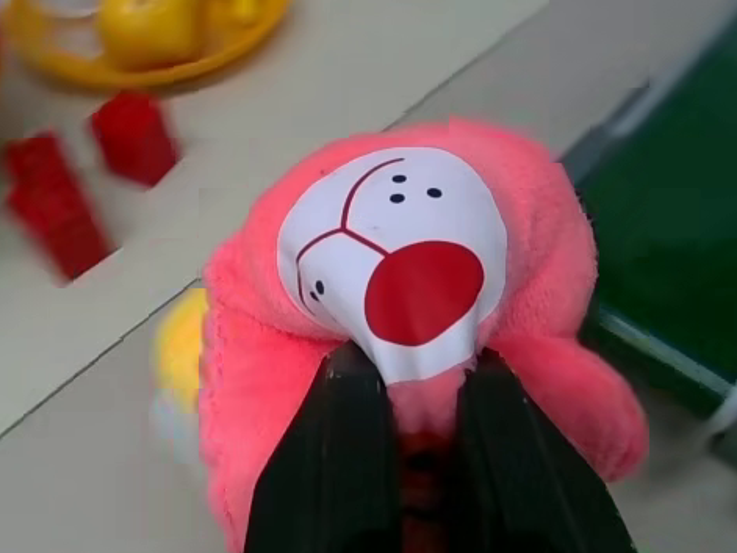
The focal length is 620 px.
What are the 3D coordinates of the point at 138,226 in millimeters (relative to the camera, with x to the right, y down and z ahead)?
(-119, -26, 319)

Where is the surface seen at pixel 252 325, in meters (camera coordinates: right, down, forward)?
(-0.022, 0.009, 0.115)

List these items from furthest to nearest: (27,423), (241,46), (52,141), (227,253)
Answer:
1. (241,46)
2. (52,141)
3. (27,423)
4. (227,253)

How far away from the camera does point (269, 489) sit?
0.209ft

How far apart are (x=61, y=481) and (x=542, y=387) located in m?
0.22

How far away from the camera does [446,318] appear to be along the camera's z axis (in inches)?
3.24

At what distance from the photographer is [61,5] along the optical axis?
380 mm

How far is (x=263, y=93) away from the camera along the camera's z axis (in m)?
0.39

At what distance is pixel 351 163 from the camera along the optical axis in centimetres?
10.9

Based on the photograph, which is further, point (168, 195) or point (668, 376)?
point (168, 195)

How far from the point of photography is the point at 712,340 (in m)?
0.20

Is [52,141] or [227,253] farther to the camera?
[52,141]

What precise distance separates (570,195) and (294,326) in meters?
0.06

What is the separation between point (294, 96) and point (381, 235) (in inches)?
12.56

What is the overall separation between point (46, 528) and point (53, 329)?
0.305 ft

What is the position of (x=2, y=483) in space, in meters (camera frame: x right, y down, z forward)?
(-0.146, 0.083, 0.236)

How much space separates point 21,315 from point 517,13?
376mm

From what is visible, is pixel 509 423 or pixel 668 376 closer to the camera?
pixel 509 423

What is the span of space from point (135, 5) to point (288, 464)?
1.141 feet

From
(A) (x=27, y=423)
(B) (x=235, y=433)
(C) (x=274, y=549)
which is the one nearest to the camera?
(C) (x=274, y=549)

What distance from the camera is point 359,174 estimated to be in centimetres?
10.4

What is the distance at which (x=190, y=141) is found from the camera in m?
0.36

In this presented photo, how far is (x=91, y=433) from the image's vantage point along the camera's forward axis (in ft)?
0.81
